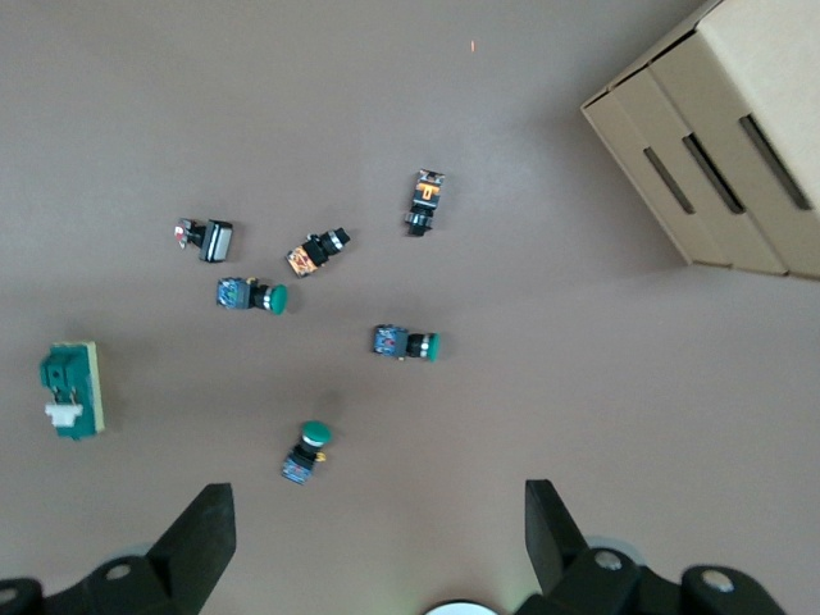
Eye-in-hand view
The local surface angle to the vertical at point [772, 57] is 89°.
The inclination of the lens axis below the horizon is 80°.
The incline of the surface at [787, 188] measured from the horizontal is 90°.
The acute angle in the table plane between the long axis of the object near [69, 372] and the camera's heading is 2°.
